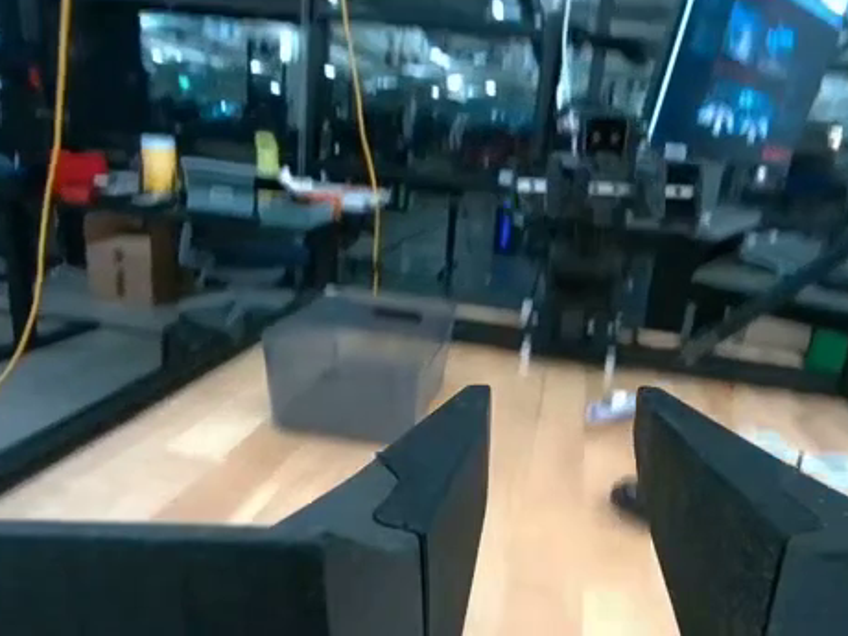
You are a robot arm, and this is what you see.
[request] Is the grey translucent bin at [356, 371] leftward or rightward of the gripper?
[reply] left
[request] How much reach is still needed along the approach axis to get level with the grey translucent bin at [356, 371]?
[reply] 0.35 metres
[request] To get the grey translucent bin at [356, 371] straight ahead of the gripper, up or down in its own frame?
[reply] down
